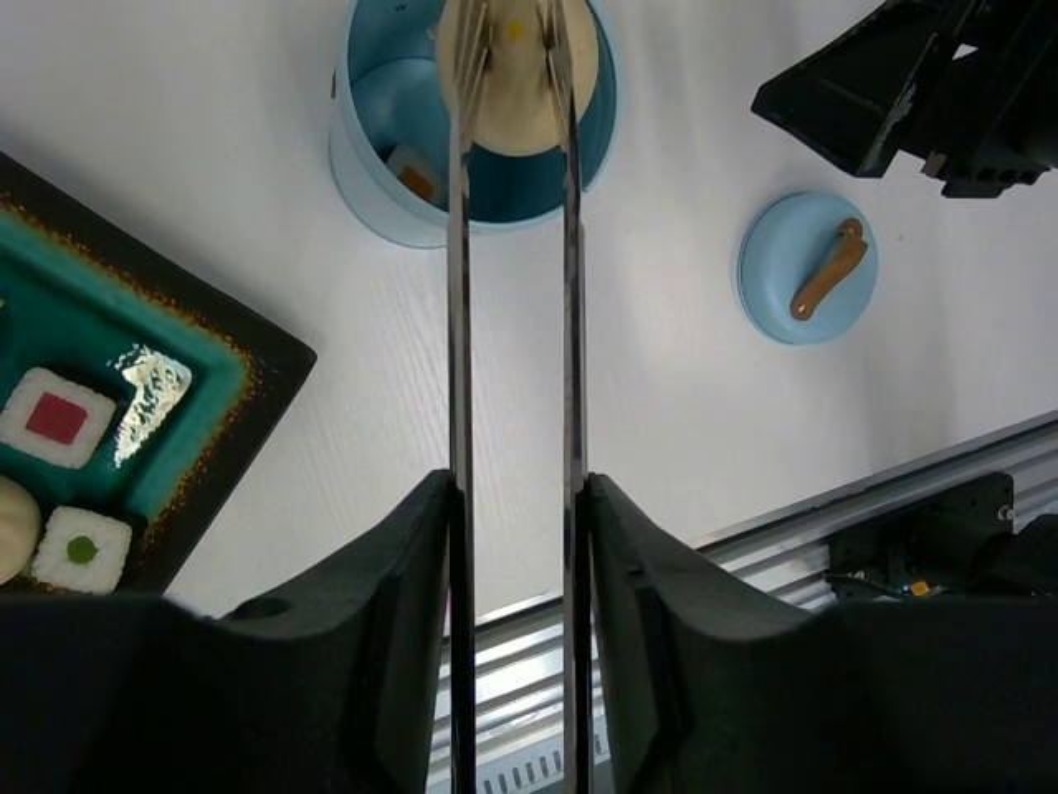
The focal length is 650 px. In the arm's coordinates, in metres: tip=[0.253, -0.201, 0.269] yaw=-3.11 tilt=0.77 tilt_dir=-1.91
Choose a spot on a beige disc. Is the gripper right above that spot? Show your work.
Beige disc: pixel (20, 513)
Going straight down, the gripper lands at: (385, 368)
Gap right in the picture: about -0.183 m
Gap up in the picture: about -0.063 m
Picture right, in the arm's axes = (cos(yaw), sin(yaw)) = (cos(-3.11), sin(-3.11)) = (-1.000, -0.032)
Picture up, in the arm's axes = (-sin(yaw), cos(yaw)) = (0.032, -1.000)
Move = gap right * picture right + gap up * picture up = -0.183 * (-1.000, -0.032) + (-0.063) * (0.032, -1.000) = (0.181, 0.069) m
Target = tip + move = (0.253, -0.201) + (0.181, 0.069) = (0.434, -0.132) m
Length of the move = sqrt(0.181^2 + 0.069^2) = 0.194 m
Lined up (within 0.02 m)? 0.194 >= 0.02, so no
